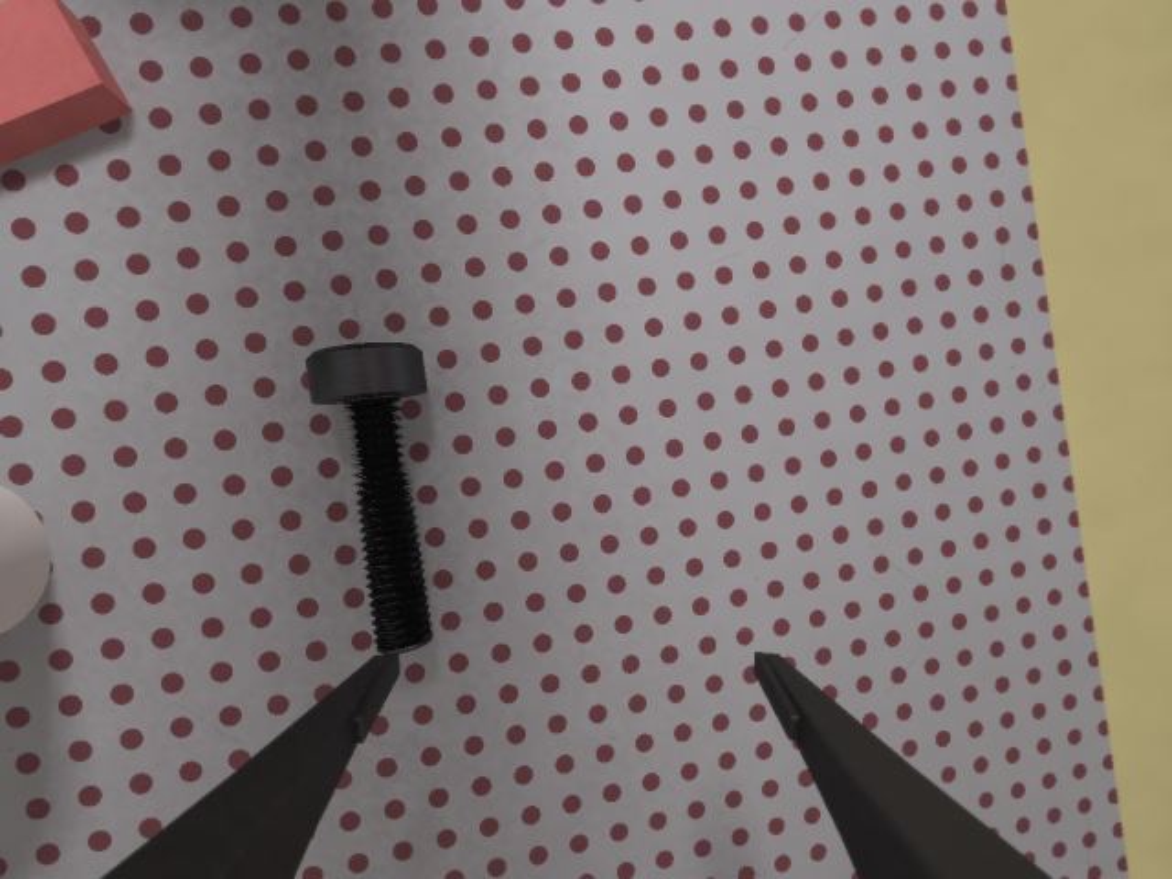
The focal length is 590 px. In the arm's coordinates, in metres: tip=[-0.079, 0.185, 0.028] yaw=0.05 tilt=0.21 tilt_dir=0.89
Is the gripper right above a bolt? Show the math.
Bolt: pixel (381, 478)
Where the gripper would land: (544, 572)
Error right in the picture ≈ -0.057 m
Error up in the picture ≈ 0.040 m
Picture right, in the arm's axes = (cos(yaw), sin(yaw)) = (cos(0.05), sin(0.05)) = (0.999, 0.050)
Picture up, in the arm's axes = (-sin(yaw), cos(yaw)) = (-0.050, 0.999)
Move = error right · picture right + error up · picture up = -0.057 · (0.999, 0.050) + 0.040 · (-0.050, 0.999) = (-0.059, 0.037) m
New position = tip + move = (-0.079, 0.185) + (-0.059, 0.037) = (-0.138, 0.222) m
Length of the move = √((-0.059)² + 0.037²) = 0.070 m
Lined up (within 0.02 m)? 0.070 ≥ 0.02, so no
